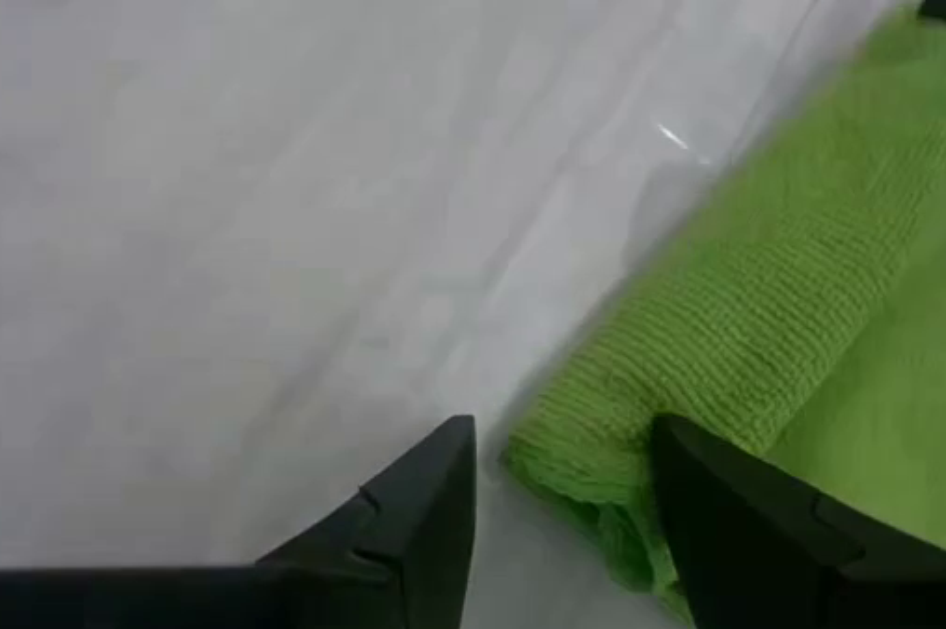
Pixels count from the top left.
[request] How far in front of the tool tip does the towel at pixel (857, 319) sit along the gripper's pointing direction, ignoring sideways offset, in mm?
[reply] ~21 mm
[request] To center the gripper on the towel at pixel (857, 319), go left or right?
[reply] Right
